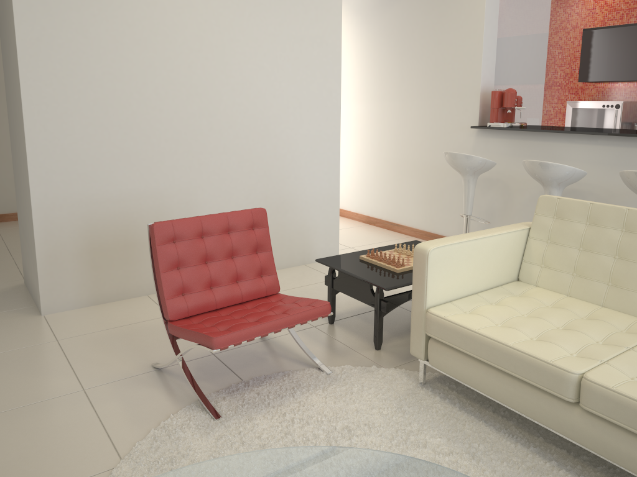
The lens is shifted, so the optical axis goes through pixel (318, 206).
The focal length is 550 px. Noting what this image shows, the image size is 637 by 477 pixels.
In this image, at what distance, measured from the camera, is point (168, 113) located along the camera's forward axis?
3.97 meters

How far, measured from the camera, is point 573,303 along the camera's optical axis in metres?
2.72

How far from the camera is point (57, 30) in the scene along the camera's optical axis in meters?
3.48

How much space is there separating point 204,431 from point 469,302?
1.40 metres

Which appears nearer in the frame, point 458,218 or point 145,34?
point 145,34

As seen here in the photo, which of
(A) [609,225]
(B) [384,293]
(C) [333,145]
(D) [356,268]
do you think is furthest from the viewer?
(C) [333,145]

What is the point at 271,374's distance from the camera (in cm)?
292

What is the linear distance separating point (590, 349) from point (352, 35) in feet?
16.3

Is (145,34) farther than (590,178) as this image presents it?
No

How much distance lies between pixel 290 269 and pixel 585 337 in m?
2.75

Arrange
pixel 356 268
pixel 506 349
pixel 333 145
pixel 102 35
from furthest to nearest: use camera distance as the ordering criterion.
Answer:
pixel 333 145 → pixel 102 35 → pixel 356 268 → pixel 506 349

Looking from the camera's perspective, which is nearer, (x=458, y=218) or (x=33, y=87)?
(x=33, y=87)

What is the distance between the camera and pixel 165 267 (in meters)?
2.80

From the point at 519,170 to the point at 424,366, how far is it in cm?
257

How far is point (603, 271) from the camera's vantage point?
2703mm

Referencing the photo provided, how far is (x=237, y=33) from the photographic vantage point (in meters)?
4.17

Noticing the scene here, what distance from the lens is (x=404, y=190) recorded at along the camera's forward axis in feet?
19.6

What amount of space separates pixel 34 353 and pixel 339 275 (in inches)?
71.7

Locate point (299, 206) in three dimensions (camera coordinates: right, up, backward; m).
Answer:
(-0.16, 0.00, -4.75)

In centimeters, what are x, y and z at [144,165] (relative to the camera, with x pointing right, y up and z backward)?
(-124, 29, -393)

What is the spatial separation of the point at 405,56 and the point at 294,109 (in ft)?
5.84

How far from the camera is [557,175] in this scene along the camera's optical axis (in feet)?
12.9

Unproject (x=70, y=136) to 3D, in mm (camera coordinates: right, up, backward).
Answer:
(-1629, 459, -3618)
